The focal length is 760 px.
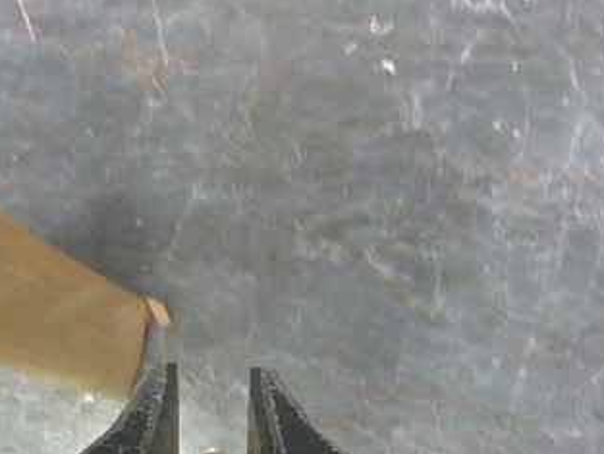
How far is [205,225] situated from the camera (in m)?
0.399

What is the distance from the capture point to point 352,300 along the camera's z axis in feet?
1.239

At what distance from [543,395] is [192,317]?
17.3cm

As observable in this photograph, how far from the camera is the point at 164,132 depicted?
1.369 feet

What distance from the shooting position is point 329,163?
40.0 centimetres

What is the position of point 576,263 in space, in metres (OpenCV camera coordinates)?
(0.129, 0.018, 0.370)

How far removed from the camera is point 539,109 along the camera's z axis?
1.294ft

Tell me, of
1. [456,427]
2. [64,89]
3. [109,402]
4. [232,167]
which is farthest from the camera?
[64,89]

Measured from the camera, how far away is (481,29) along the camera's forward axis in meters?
0.411

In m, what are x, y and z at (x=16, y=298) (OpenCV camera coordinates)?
(-0.101, 0.025, 0.258)

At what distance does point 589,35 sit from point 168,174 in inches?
8.94

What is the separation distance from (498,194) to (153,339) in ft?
0.617

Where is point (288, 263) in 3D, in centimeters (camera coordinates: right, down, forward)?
(-0.7, 1.9, 38.7)

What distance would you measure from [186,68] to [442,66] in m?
0.139

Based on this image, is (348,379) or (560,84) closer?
(348,379)

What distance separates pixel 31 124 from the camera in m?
0.430

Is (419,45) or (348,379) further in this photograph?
(419,45)

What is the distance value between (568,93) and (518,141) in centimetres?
3.5

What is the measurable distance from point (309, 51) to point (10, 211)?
0.621 ft

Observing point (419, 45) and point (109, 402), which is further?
point (419, 45)

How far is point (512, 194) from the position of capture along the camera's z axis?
1.258ft

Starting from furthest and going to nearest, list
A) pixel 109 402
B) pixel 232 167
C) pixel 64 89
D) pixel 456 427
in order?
pixel 64 89
pixel 232 167
pixel 109 402
pixel 456 427

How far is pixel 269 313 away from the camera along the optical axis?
1.249ft
